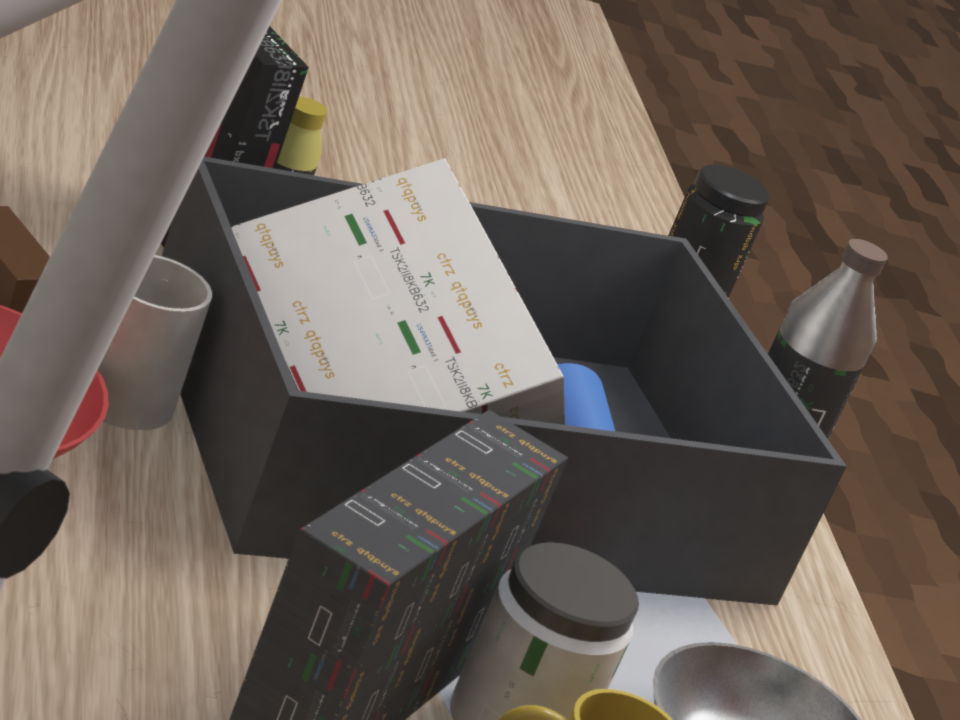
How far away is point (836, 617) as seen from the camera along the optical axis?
1.629m

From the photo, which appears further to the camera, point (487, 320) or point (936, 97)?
point (936, 97)

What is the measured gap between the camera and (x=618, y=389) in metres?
1.805

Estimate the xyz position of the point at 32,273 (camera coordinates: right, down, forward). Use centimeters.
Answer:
(-30.1, -5.8, 156.5)

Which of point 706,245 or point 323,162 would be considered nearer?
point 706,245

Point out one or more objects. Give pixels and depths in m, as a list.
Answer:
- mug (154, 346): 1.498 m

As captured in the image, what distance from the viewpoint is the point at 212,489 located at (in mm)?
1500

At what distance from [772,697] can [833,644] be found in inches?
5.40

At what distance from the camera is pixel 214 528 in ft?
4.805

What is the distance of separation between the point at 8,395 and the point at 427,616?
1.050 feet

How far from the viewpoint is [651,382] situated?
5.918ft

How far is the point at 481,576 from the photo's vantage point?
4.408 feet

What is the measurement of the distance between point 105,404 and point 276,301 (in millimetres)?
140

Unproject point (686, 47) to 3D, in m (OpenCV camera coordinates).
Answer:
(0.423, -0.640, 4.772)

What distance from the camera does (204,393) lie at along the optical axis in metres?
1.540

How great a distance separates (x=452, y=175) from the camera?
159.8 cm

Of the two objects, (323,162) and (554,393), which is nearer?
(554,393)

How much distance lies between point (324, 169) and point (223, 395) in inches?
19.87
